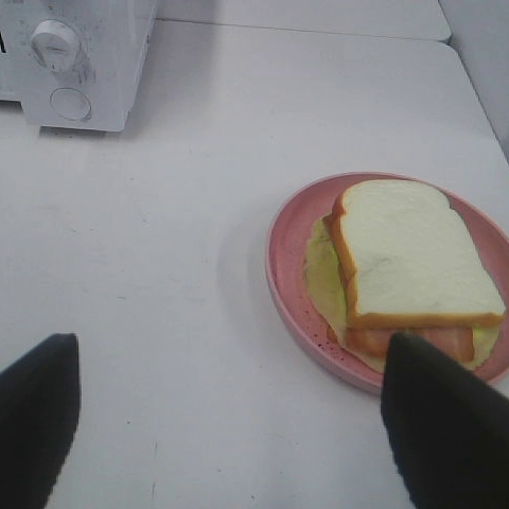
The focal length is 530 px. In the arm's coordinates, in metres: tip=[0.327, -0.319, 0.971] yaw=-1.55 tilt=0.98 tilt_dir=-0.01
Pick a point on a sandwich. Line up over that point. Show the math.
Sandwich: at (414, 265)
Going straight down, the gripper lands: below the image
Gap right in the image: about 0.149 m
Gap up in the image: about 0.162 m
Image right, in the arm's axes = (cos(yaw), sin(yaw)) = (cos(-1.55), sin(-1.55)) = (0.021, -1.000)
Image up, in the arm's axes = (-sin(yaw), cos(yaw)) = (1.000, 0.021)
Move = gap right * image right + gap up * image up = 0.149 * (0.021, -1.000) + 0.162 * (1.000, 0.021) = (0.165, -0.146) m
Target = tip + move = (0.327, -0.319) + (0.165, -0.146) = (0.492, -0.465) m
Distance to move = sqrt(0.165^2 + (-0.146)^2) = 0.220 m
Lined up to begin with (within 0.02 m)? 0.220 >= 0.02, so no
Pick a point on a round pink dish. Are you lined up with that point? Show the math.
Round pink dish: at (281, 271)
Going straight down, the gripper lands: below the image
Gap right in the image: about 0.058 m
Gap up in the image: about 0.178 m
Image right, in the arm's axes = (cos(yaw), sin(yaw)) = (cos(-1.55), sin(-1.55)) = (0.021, -1.000)
Image up, in the arm's axes = (-sin(yaw), cos(yaw)) = (1.000, 0.021)
Move = gap right * image right + gap up * image up = 0.058 * (0.021, -1.000) + 0.178 * (1.000, 0.021) = (0.179, -0.054) m
Target = tip + move = (0.327, -0.319) + (0.179, -0.054) = (0.506, -0.373) m
Distance to move = sqrt(0.179^2 + (-0.054)^2) = 0.187 m
Lined up (within 0.02 m)? 0.187 >= 0.02, so no
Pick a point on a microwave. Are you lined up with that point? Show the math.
Microwave: at (65, 53)
Going straight down, the gripper lands: below the image
Gap right in the image: about -0.123 m
Gap up in the image: about 0.327 m
Image right, in the arm's axes = (cos(yaw), sin(yaw)) = (cos(-1.55), sin(-1.55)) = (0.021, -1.000)
Image up, in the arm's axes = (-sin(yaw), cos(yaw)) = (1.000, 0.021)
Move = gap right * image right + gap up * image up = -0.123 * (0.021, -1.000) + 0.327 * (1.000, 0.021) = (0.324, 0.130) m
Target = tip + move = (0.327, -0.319) + (0.324, 0.130) = (0.651, -0.189) m
Distance to move = sqrt(0.324^2 + 0.130^2) = 0.349 m
Lined up (within 0.02 m)? 0.349 >= 0.02, so no
